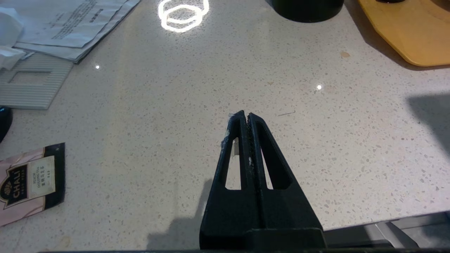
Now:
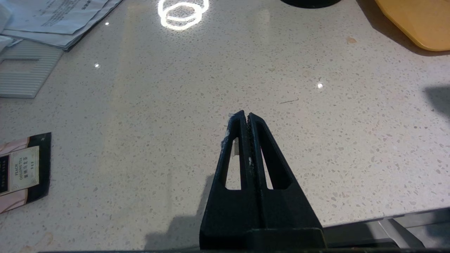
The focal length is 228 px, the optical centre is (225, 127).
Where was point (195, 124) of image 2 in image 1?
[199, 135]
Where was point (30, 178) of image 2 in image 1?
[47, 186]
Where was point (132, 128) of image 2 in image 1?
[140, 139]
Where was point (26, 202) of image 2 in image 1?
[44, 208]
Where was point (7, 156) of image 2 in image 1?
[25, 166]
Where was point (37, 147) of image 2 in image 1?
[52, 156]
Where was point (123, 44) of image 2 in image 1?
[130, 57]
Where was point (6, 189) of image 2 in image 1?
[25, 197]
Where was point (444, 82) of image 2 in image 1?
[430, 95]
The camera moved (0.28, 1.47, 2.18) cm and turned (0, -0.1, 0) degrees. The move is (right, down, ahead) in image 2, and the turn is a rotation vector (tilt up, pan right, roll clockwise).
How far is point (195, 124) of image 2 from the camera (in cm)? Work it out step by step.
In image 1: (199, 135)
Lens distortion: small
With the camera's turn undone = (199, 135) rotated by (0, 0.1, 0) degrees = (199, 135)
Parallax in y = 135 - 124 = 11 px
Pixels from centre = 135 - 127 = 8 px
Depth = (focal length · move down - pixels from centre · move ahead) / parallax = (228 · 1.47 - 8 · 2.18) / 11 = (335.16 - 17.44) / 11 = 317.72 / 11 = 28.9 cm
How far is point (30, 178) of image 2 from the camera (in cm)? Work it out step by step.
In image 1: (47, 186)
Lens distortion: small
With the camera's turn undone = (47, 186) rotated by (0, 0.1, 0) degrees = (48, 186)
Parallax in x = 48 - 30 = 18 px
Pixels from centre = 48 - 225 = -177 px
Depth = (focal length · move right - pixels from centre · move ahead) / parallax = (228 · 0.28 - (-177) · 2.18) / 18 = (63.84 - (-385.86)) / 18 = 449.7 / 18 = 25.0 cm
